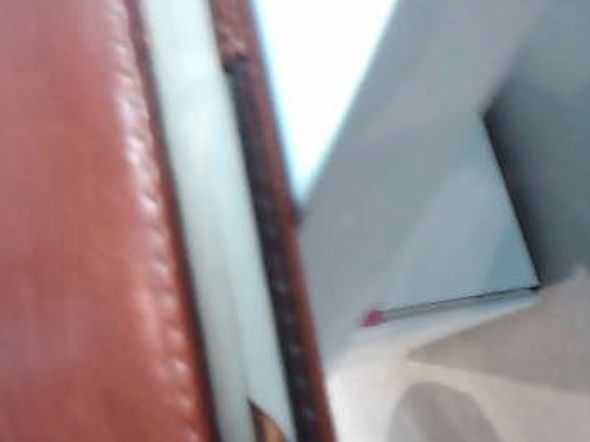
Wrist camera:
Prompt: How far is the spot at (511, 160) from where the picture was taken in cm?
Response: 104.7

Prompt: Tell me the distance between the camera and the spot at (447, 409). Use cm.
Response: 121.1

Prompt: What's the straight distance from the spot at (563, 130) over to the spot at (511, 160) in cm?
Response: 9.6

